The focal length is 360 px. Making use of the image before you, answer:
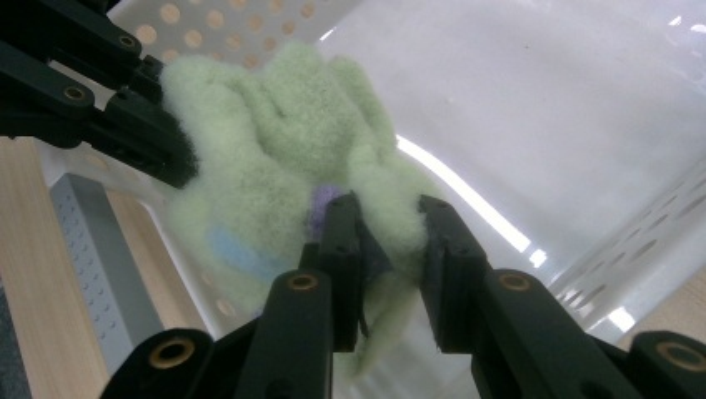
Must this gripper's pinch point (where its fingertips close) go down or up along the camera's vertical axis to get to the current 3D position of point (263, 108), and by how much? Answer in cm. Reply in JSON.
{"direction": "up", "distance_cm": 3.2}

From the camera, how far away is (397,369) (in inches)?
5.96

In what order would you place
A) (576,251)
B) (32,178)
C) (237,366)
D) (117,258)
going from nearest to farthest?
1. (237,366)
2. (117,258)
3. (576,251)
4. (32,178)

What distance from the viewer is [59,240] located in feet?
0.80

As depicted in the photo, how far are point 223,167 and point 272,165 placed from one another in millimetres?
12

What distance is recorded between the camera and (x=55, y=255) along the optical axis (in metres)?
0.24

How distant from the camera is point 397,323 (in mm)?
98

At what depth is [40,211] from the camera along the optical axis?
10.14 inches

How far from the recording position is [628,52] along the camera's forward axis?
0.542 feet

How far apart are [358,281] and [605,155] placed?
137mm

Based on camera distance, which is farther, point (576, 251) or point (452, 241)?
point (576, 251)

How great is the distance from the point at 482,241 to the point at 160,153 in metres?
0.13

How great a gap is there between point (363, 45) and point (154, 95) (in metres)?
0.14

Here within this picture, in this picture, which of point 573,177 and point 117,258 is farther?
point 573,177

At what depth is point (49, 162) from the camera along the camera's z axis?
0.465 ft

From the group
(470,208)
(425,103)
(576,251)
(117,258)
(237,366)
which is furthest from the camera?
(425,103)

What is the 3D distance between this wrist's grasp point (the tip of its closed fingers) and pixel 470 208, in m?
0.07

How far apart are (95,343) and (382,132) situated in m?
0.21

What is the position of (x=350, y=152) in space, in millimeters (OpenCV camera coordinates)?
(0, -13, 99)

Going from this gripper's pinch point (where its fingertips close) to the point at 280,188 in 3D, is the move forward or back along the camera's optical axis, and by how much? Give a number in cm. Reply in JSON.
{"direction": "back", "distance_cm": 2.0}

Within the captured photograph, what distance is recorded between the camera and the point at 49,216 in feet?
0.83

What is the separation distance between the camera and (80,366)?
203mm

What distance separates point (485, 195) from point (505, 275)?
0.10m

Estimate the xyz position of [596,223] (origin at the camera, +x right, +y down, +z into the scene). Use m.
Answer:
(0.099, 0.010, 0.146)

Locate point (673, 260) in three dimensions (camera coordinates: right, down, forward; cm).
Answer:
(6.0, 1.1, 6.8)

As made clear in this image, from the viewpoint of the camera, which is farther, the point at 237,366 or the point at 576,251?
the point at 576,251

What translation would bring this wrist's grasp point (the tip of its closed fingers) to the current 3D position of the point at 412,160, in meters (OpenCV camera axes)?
(0.021, -0.026, 0.070)
